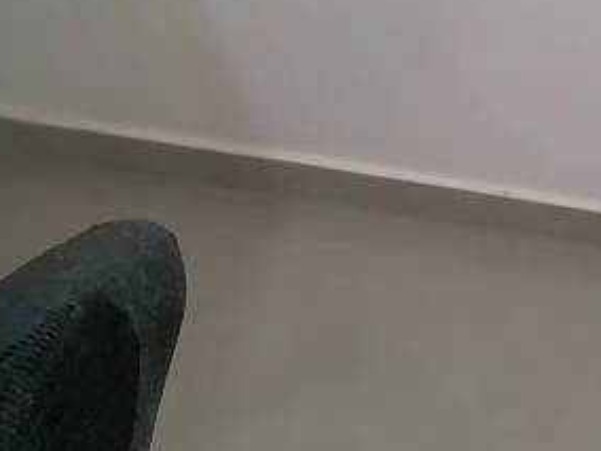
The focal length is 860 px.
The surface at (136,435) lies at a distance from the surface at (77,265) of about 0.019 metres.
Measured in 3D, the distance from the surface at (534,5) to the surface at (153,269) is 0.908 metres.
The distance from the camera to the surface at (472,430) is 0.914 metres.
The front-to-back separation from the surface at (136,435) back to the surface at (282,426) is 0.828 metres.
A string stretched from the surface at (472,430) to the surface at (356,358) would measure 0.148 metres.
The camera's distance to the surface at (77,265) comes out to 0.084 metres.
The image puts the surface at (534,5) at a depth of 0.920 metres.
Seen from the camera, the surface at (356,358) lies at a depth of 0.970 metres.
